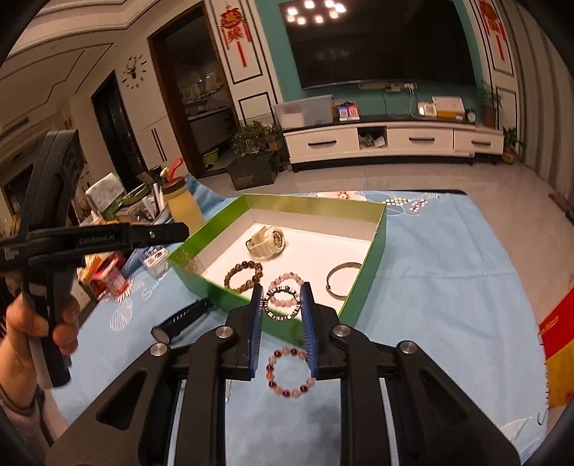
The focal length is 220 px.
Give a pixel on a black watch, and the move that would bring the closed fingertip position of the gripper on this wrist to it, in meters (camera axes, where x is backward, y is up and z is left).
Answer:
(181,319), offset (-0.136, -0.083, 0.142)

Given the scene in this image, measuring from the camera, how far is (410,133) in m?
1.398

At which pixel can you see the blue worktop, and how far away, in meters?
(448,287), 0.224 meters

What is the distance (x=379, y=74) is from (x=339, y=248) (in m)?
1.856

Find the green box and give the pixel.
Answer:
(377,258)

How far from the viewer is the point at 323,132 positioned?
1609mm

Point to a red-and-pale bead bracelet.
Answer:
(289,373)

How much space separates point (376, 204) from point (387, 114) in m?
1.864

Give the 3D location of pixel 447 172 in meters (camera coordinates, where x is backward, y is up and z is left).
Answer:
(-1.360, 0.487, -1.305)

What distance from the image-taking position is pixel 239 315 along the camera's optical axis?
0.314ft

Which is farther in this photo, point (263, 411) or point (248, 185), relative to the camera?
point (248, 185)

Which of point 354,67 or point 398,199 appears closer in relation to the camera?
point 398,199

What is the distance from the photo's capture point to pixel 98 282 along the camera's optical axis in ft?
1.343

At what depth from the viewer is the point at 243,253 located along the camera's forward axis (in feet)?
1.294

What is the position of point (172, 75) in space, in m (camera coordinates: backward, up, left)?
(-1.993, 1.998, 1.413)

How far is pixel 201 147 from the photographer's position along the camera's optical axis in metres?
2.937

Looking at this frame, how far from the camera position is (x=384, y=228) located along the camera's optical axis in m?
0.282

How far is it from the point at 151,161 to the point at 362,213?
10.634 feet

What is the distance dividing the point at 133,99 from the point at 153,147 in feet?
2.635

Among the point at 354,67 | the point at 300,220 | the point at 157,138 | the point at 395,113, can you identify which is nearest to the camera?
the point at 300,220

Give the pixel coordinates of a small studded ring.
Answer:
(282, 303)

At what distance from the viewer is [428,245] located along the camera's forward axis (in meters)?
0.294
